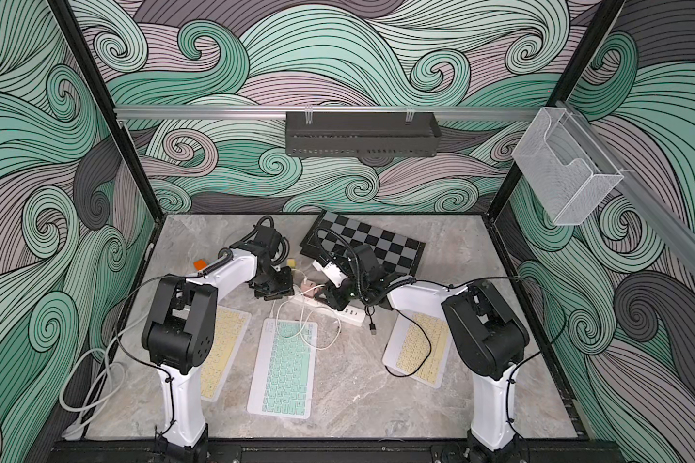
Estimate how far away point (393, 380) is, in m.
0.87
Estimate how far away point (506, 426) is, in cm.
61.7
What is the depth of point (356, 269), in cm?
79.3
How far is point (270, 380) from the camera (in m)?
0.87
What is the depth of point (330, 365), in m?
0.89
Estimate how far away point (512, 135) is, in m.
1.05
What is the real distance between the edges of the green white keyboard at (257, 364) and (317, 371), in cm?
15.1
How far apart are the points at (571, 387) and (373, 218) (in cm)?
72.5
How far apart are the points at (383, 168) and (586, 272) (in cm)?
61.4
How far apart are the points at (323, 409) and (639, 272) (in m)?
0.74
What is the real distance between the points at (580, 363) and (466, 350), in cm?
56.8
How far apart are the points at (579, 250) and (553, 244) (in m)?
0.09
